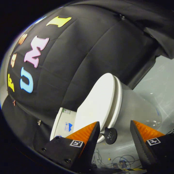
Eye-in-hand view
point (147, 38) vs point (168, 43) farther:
Point (147, 38).
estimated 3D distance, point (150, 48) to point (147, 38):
123 mm.
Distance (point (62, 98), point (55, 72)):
326 mm.
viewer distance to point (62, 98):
865 mm.
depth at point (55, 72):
736 mm.
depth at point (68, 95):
843 mm.
